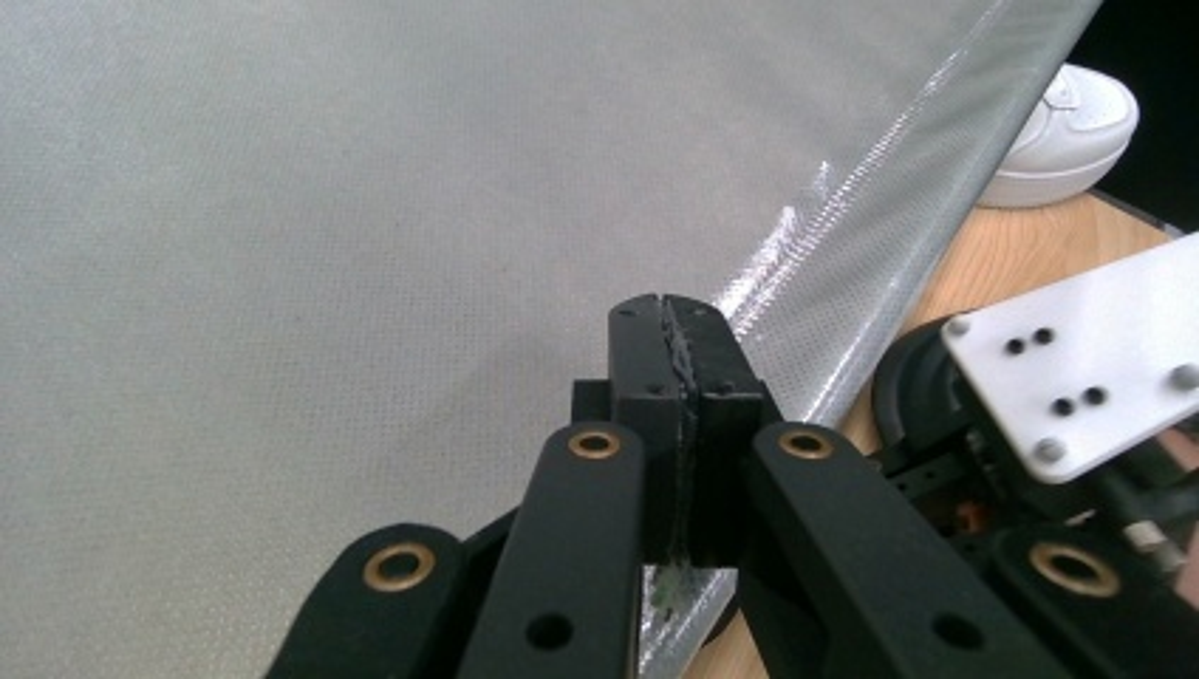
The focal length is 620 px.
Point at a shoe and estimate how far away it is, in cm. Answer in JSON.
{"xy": [1073, 142], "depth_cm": 40.4}
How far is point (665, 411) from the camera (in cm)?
7.8
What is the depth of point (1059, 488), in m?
0.16
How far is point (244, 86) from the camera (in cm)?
14.3
